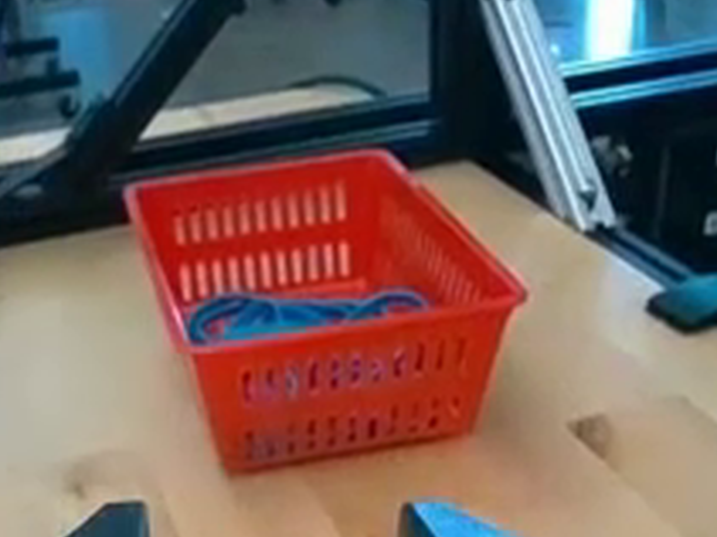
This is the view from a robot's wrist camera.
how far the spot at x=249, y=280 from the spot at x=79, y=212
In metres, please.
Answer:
roughly 0.130 metres
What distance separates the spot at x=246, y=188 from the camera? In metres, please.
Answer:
roughly 0.471 metres
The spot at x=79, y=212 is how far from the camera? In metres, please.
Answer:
roughly 0.558 metres
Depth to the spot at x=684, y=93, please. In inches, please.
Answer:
roughly 26.1 inches
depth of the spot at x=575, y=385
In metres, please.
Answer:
roughly 0.416 metres
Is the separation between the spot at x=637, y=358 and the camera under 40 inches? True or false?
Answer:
true
